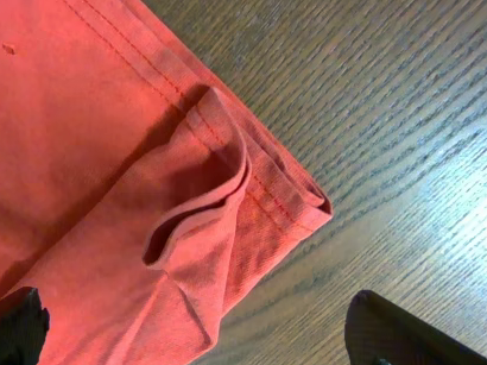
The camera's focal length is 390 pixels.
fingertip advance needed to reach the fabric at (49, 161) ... 0.076 meters.
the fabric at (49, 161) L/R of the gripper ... Left.
